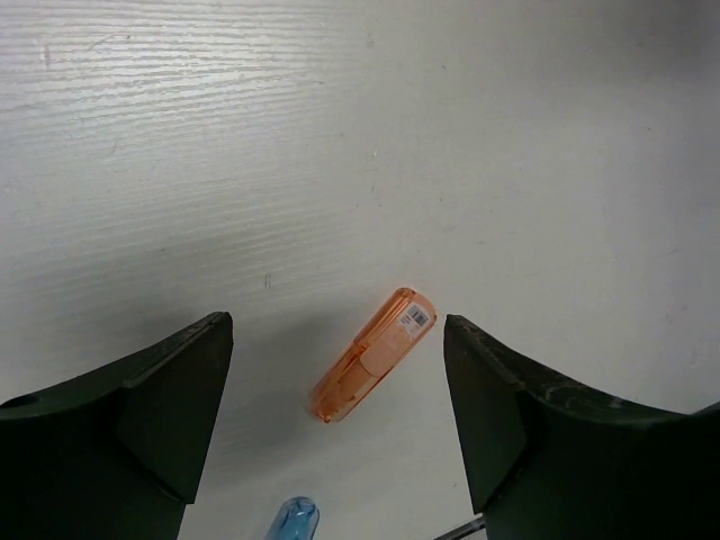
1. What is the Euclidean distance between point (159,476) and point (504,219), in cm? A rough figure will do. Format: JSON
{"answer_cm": 22}
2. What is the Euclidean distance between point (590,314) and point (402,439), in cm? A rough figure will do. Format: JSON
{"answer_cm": 16}
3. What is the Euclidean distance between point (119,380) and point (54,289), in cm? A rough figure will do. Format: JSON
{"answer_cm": 12}
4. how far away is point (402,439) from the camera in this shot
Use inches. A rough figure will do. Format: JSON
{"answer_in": 10}
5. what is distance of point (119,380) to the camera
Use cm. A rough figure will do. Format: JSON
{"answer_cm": 9}
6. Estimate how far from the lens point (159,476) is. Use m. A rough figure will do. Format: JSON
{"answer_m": 0.09}
